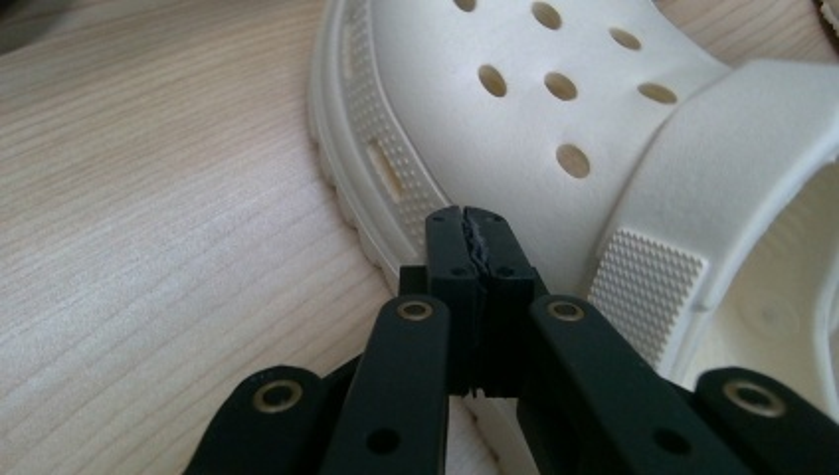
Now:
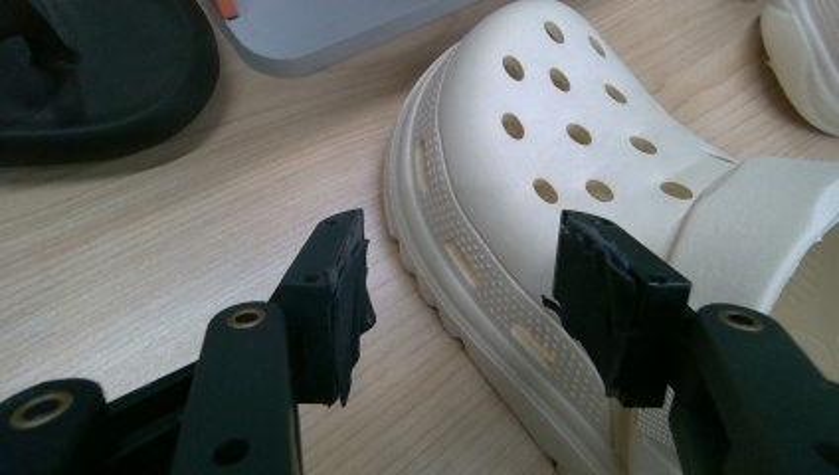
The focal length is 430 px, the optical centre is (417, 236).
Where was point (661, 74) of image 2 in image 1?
out of view
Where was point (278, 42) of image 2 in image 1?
out of view
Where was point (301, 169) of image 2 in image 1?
[191, 73]
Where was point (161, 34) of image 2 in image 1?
out of view
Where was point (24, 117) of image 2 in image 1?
out of view
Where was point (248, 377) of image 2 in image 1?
on the gripper
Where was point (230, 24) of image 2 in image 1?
out of view
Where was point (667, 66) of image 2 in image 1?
out of view
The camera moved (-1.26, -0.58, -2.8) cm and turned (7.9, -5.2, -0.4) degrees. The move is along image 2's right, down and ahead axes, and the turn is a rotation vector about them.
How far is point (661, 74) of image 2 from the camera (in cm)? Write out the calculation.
Match in image 1: out of view, so can't triangulate
Depth by eye ≈ 25.7 cm
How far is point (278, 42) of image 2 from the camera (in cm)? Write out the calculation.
Match in image 1: out of view, so can't triangulate
Depth by eye ≈ 19.1 cm
